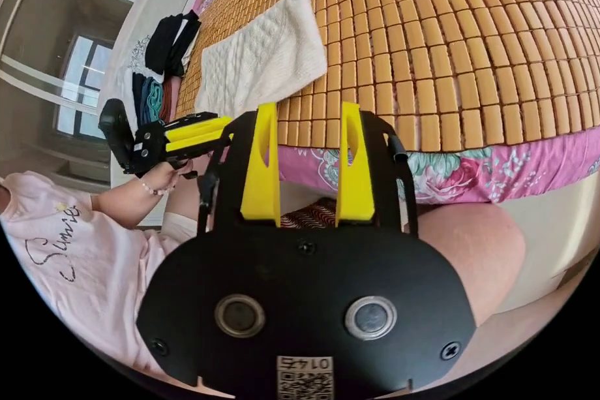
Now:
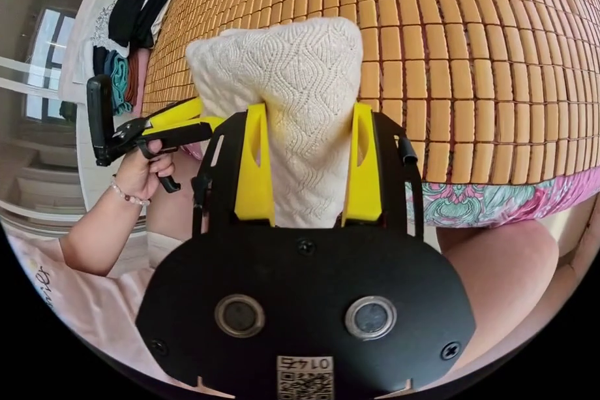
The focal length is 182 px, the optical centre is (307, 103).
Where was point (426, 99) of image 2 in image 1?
[340, 91]
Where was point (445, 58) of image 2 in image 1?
[355, 60]
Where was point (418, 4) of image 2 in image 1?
[341, 27]
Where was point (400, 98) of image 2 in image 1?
[325, 93]
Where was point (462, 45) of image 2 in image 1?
[368, 48]
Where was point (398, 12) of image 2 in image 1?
[328, 35]
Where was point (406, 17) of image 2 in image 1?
[332, 38]
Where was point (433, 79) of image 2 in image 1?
[345, 76]
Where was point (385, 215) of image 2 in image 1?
on the gripper
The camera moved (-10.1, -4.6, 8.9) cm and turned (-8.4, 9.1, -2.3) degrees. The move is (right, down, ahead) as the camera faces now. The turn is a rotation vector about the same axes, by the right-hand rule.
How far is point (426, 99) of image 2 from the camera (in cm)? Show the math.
Same point in image 1: (340, 91)
Lens distortion: too large to triangulate
Depth ~ 14.6 cm
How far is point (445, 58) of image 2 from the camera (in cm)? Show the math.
Same point in image 1: (355, 60)
Lens distortion: too large to triangulate
Depth ~ 14.0 cm
